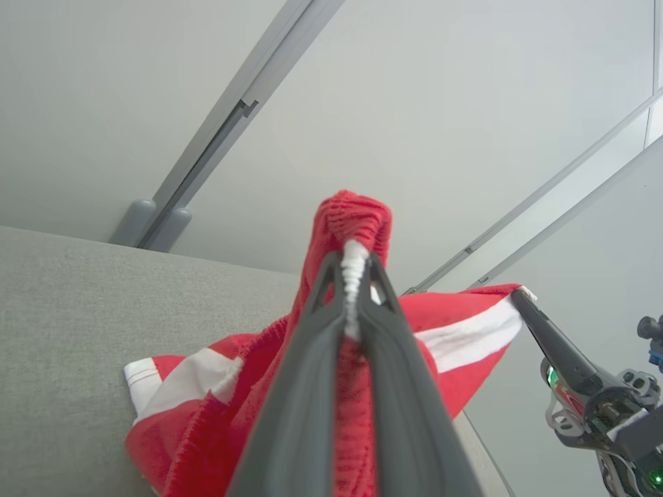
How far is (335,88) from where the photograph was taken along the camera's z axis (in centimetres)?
59.6

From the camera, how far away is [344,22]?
0.518 meters

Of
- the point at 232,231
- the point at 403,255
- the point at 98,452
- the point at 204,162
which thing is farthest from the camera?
the point at 403,255

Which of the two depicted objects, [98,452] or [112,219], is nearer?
[98,452]

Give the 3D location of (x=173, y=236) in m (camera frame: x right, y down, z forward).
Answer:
(-0.310, -0.024, 0.693)

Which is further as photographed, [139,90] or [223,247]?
[223,247]

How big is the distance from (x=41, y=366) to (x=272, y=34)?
1.592 ft

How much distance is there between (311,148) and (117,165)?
1.081ft

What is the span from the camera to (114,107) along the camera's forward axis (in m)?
0.495

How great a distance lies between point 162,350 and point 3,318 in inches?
4.50

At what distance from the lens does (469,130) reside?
783 millimetres

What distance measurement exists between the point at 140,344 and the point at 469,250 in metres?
1.163

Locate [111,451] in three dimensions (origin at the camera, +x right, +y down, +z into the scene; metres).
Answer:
(-0.150, 0.138, 0.240)

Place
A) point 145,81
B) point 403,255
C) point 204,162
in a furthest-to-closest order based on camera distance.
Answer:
point 403,255 → point 204,162 → point 145,81

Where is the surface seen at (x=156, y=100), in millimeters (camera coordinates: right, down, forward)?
(-257, -218, 509)

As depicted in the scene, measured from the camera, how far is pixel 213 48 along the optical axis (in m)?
0.485

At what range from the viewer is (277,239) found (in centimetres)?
83.7

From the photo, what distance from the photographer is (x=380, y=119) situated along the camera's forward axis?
67.6cm

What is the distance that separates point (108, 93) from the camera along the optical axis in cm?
48.0

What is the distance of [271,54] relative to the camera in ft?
1.704

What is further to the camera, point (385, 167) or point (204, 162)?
point (385, 167)

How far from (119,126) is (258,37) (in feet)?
0.803

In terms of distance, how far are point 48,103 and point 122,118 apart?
8.6 cm
